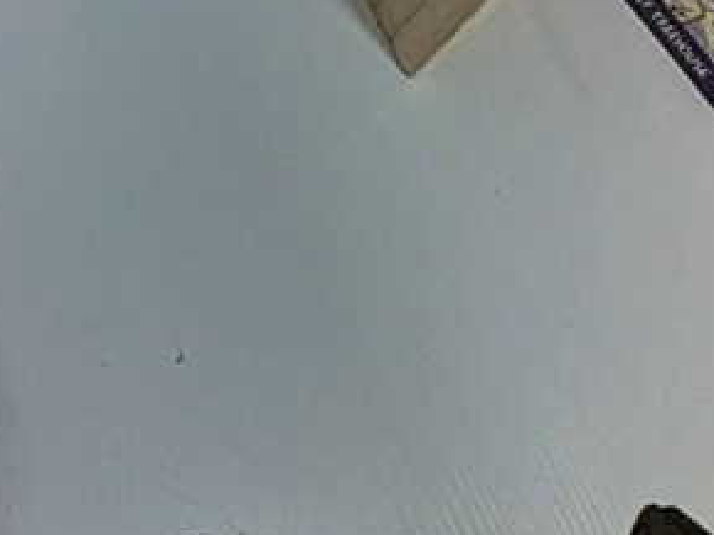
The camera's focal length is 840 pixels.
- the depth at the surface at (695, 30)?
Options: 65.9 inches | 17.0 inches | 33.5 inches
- 17.0 inches
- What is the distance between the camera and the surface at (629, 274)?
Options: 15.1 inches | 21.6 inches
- 15.1 inches
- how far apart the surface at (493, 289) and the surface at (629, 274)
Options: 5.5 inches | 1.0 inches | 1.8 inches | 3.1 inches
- 3.1 inches
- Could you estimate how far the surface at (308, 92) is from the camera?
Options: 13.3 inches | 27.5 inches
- 13.3 inches
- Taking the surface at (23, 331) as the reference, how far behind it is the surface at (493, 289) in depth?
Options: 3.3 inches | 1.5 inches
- 3.3 inches
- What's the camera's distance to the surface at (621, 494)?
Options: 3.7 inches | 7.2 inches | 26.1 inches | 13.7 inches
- 13.7 inches
